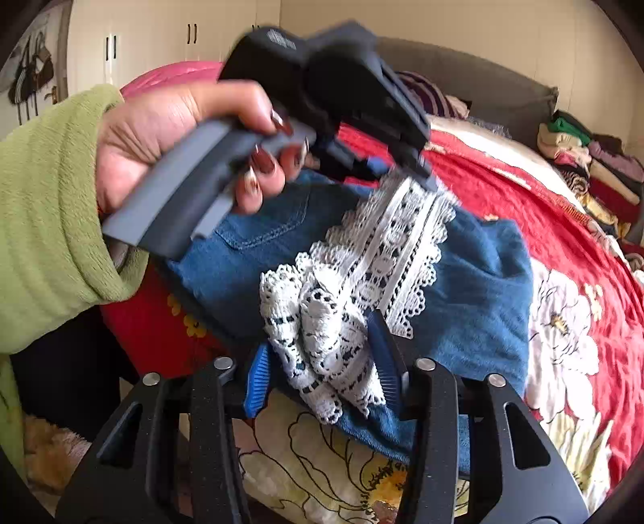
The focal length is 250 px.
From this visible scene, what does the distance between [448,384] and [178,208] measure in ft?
0.385

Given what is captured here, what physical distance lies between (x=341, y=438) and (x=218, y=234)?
0.167 m

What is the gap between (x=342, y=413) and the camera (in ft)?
0.335

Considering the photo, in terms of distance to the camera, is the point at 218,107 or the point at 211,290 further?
the point at 211,290

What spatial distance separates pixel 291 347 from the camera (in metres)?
0.103

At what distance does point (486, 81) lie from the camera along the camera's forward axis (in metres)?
1.231

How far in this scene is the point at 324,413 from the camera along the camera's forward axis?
0.322 ft

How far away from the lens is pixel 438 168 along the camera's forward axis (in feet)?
1.146

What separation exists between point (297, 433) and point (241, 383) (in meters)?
0.063

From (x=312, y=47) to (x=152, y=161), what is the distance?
4.03 inches

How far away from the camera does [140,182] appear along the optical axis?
0.079 m

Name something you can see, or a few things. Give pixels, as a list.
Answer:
- green sleeve (48, 225)

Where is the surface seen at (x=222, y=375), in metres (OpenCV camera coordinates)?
(-0.033, 0.039, 0.071)

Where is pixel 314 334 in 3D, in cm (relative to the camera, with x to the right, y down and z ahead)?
(-0.3, 3.2, 10.3)

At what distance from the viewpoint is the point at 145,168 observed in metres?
0.083

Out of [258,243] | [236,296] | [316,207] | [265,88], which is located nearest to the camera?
[265,88]

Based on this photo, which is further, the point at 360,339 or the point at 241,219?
the point at 241,219

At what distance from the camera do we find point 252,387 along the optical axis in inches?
2.86
